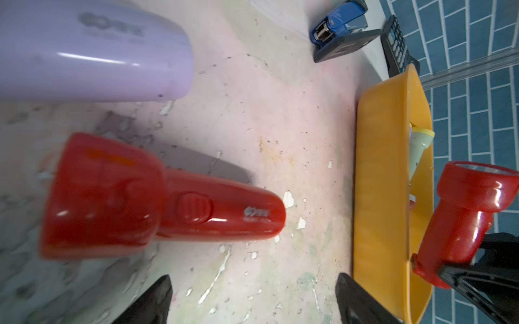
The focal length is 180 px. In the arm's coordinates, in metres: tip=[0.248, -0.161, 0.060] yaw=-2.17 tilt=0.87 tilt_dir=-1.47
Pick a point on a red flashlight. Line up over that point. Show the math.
Red flashlight: at (119, 200)
Going straight down, the gripper lands at: (209, 251)
Error right in the image: about -0.057 m
Error up in the image: about 0.040 m
Image right, in the arm's axes = (cos(yaw), sin(yaw)) = (cos(-2.17), sin(-2.17)) = (-0.564, -0.826)
Image up, in the arm's axes = (-sin(yaw), cos(yaw)) = (0.826, -0.564)
Move = error right * image right + error up * image up = -0.057 * (-0.564, -0.826) + 0.040 * (0.826, -0.564) = (0.065, 0.025) m
Goal = tip + move = (0.248, -0.161) + (0.065, 0.025) = (0.313, -0.136) m
Length of the move = sqrt(0.065^2 + 0.025^2) = 0.070 m
Lined up to begin with (within 0.02 m)? 0.070 >= 0.02, so no
